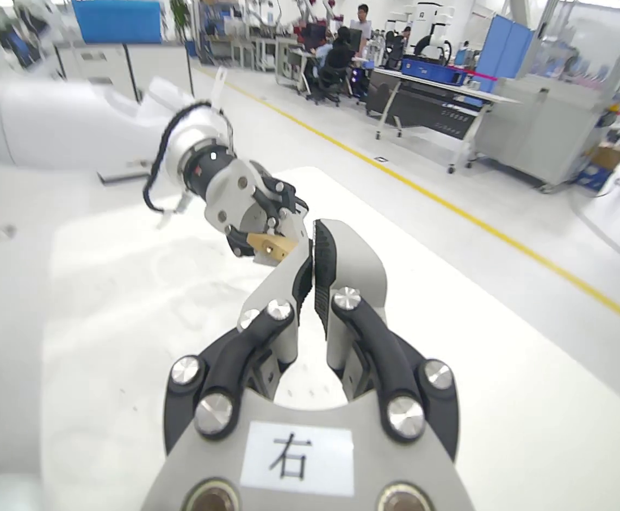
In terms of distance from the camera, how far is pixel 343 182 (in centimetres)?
225.1

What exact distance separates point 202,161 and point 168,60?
201.9 centimetres

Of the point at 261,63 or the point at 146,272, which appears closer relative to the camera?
the point at 146,272

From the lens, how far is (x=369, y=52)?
14.132 feet

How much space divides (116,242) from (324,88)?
475.5 cm

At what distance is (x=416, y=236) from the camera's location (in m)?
1.77

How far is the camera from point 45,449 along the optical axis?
0.23 metres

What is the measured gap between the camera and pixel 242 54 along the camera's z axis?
190.27 inches

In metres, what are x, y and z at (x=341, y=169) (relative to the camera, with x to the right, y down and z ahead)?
(0.318, -0.825, 2.444)

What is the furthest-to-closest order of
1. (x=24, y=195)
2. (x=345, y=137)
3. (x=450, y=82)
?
(x=345, y=137) > (x=450, y=82) > (x=24, y=195)

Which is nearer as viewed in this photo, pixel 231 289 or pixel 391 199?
pixel 231 289

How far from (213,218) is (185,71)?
208.7cm

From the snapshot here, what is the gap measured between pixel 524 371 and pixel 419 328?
0.14 meters

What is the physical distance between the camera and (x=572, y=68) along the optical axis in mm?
2022

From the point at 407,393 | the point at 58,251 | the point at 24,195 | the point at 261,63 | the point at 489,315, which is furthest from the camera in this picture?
the point at 261,63

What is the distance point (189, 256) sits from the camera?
44.2 centimetres

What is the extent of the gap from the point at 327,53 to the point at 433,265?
4573mm

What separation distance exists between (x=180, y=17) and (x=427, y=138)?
16.976ft

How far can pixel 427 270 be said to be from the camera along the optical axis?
455mm

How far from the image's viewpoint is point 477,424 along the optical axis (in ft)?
0.94

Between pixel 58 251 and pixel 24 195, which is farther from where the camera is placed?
pixel 24 195

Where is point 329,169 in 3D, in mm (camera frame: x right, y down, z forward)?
(208, -819, 2424)

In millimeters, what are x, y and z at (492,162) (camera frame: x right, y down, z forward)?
(2070, -1042, 2837)
